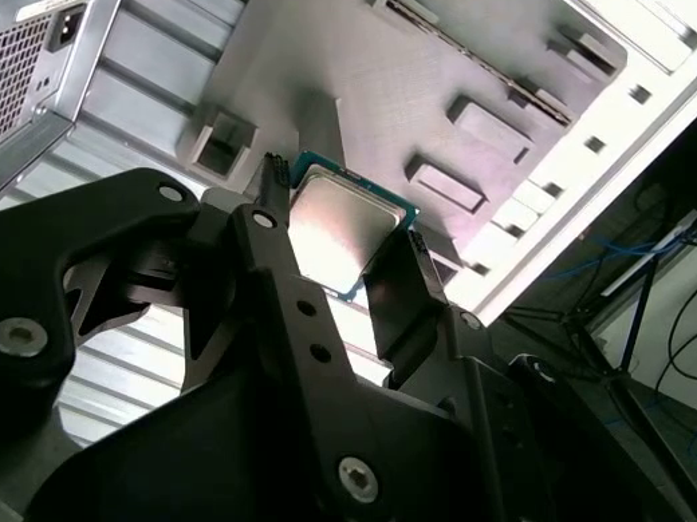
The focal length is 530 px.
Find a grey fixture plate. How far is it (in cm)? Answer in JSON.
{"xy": [312, 36], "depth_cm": 31.8}
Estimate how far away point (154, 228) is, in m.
0.101
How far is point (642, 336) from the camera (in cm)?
138.1
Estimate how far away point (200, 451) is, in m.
0.067
